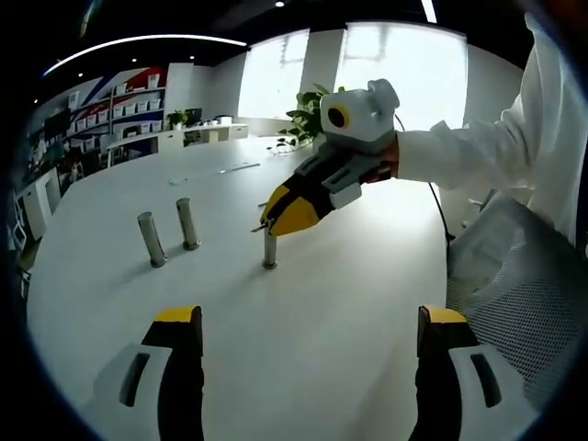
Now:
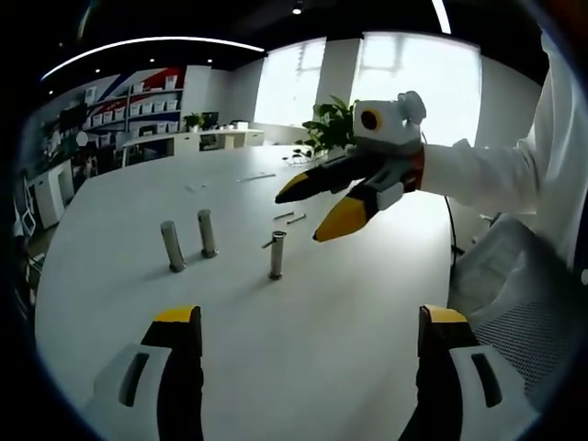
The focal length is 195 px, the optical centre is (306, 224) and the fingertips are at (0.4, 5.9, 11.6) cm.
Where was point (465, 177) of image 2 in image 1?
[444, 161]
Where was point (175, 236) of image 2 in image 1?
[154, 229]
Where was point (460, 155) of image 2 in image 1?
[438, 139]
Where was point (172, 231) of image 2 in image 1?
[150, 224]
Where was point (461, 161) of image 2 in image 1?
[439, 144]
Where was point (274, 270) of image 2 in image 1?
[268, 258]
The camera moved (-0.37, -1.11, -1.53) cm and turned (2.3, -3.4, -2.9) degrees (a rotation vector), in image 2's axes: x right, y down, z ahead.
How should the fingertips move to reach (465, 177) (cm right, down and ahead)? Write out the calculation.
Match in image 1: (444, 161)
Lens distortion: too large to triangulate
Depth by eye: about 18.8 cm
Right of the camera: about 21.0 cm
Down from the camera: about -6.1 cm
Offset = (right, down, depth) - fingertips = (21.0, -6.1, 18.8) - (0.4, 5.9, 11.6) = (20.6, -12.0, 7.2) cm
If I closed now, would that point be between the fingertips? no
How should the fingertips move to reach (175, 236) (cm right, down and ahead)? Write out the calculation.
Match in image 1: (154, 229)
Lens distortion: too large to triangulate
Depth by eye: about 19.6 cm
Right of the camera: about -15.7 cm
Down from the camera: about 1.5 cm
Offset = (right, down, depth) - fingertips = (-15.7, 1.5, 19.6) - (0.4, 5.9, 11.6) = (-16.1, -4.4, 8.0) cm
If I closed now, would that point be between the fingertips? no
